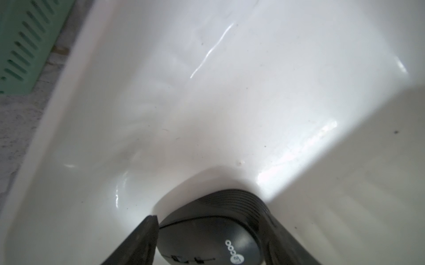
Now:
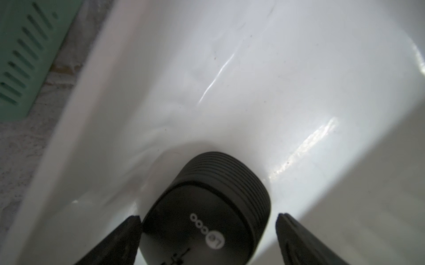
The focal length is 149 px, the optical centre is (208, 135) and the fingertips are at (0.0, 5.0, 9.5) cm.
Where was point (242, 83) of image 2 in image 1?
[227, 68]
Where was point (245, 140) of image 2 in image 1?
[228, 122]
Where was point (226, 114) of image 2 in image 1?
[212, 97]
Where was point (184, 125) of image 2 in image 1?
[172, 104]
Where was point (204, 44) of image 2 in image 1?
[191, 30]
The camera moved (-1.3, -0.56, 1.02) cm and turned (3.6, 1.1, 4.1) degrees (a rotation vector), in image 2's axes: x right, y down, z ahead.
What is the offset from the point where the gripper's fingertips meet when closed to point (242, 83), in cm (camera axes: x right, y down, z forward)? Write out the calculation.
Same point in image 1: (227, 68)
Lens distortion: small
Without the rotation = (227, 68) rotated by (-3.6, -1.1, -4.1) degrees = (219, 78)
Shift in x = 219 - 242 = -23 px
Pixels from centre = 219 - 208 = 11 px
Depth = (focal length * move right - pixels from centre * move ahead) / shift = (149 * (-1.3) - 11 * 1.02) / (-23) = (-193.7 - 11.22) / (-23) = -204.92 / (-23) = 8.9 cm
Right of the camera: about 2.0 cm
Down from the camera: about -2.9 cm
From the fingertips = (right, down, depth) - fingertips = (2.0, -2.9, 8.9) - (0.0, 5.0, 9.5) = (2.0, -7.9, -0.6) cm
Between the fingers? no
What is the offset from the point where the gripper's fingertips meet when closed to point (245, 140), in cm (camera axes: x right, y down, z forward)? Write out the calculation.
Same point in image 1: (228, 122)
Lens distortion: small
Without the rotation = (228, 122) rotated by (-3.6, -1.1, -4.1) degrees = (224, 130)
Shift in x = 224 - 245 = -21 px
Pixels from centre = 224 - 208 = 16 px
Depth = (focal length * move right - pixels from centre * move ahead) / shift = (149 * (-1.3) - 16 * 1.02) / (-21) = (-193.7 - 16.32) / (-21) = -210.02 / (-21) = 10.0 cm
Right of the camera = (x - centre x) * depth / focal length = (245 - 208) * 10.0 / 149 = 2.5 cm
Down from the camera = (y - centre y) * depth / focal length = (140 - 135) * 10.0 / 149 = 0.3 cm
From the fingertips = (right, down, depth) - fingertips = (2.5, 0.3, 10.0) - (0.0, 5.0, 9.5) = (2.5, -4.7, 0.5) cm
Between the fingers? no
